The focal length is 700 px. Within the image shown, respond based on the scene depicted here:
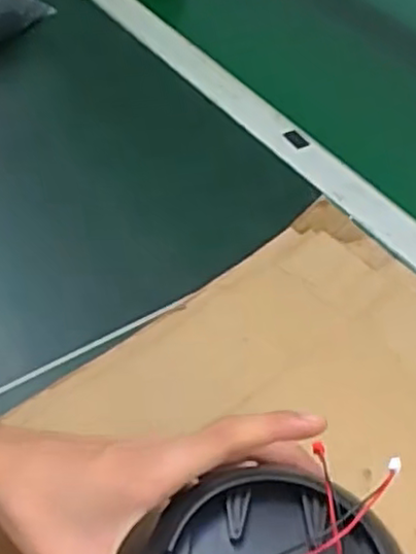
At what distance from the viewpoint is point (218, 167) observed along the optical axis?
695 mm

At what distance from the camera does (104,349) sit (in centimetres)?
49.1

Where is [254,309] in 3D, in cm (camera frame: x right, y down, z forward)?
(3.3, 2.3, 49.1)

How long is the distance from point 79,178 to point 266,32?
20.27 inches

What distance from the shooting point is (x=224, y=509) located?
1.045 ft

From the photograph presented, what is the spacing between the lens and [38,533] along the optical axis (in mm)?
307

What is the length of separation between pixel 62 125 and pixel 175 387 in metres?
0.377

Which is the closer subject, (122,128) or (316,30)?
(122,128)

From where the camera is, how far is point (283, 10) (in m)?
1.095

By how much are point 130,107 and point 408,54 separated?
54.0cm

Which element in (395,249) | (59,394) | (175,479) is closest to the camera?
(175,479)

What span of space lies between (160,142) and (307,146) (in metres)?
0.150

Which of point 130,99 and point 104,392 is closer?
point 104,392

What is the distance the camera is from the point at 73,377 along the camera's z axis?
470mm

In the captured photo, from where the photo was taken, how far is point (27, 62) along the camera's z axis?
2.427 ft

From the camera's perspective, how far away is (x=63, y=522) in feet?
1.011

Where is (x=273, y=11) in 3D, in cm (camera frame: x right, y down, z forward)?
(9.7, -39.8, 109.5)

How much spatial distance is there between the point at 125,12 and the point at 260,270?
0.437 metres

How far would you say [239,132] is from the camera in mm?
669

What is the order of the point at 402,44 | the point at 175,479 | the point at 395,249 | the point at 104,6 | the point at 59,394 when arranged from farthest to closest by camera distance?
the point at 402,44, the point at 104,6, the point at 395,249, the point at 59,394, the point at 175,479

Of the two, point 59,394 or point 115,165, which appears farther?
point 115,165

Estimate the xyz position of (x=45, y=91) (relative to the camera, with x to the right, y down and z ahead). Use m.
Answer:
(-0.167, -0.190, 0.727)

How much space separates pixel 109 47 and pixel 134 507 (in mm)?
585
